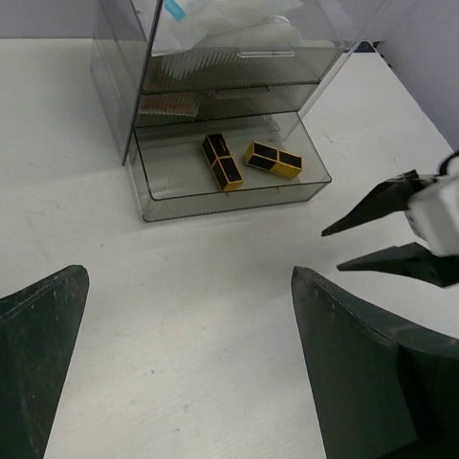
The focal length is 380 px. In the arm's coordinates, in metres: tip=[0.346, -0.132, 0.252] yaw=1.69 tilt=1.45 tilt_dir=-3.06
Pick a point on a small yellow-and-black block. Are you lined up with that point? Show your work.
Small yellow-and-black block: at (262, 157)
Spot straight below the gripper: (115, 380)
Offset right in the image ≈ 0.148 m
Offset up in the image ≈ 0.275 m
Image right, in the arm's axes = (cos(yaw), sin(yaw)) = (cos(1.69), sin(1.69)) = (-0.119, 0.993)
Image up, in the arm's axes = (-sin(yaw), cos(yaw)) = (-0.993, -0.119)
Move = offset right × image right + offset up × image up = 0.148 × (-0.119, 0.993) + 0.275 × (-0.993, -0.119) = (-0.291, 0.114) m
Target = tip + move = (0.346, -0.132) + (-0.291, 0.114) = (0.055, -0.018) m
Length of the move = √((-0.291)² + 0.114²) = 0.313 m
Lined up (within 0.02 m)? 0.313 ≥ 0.02, so no
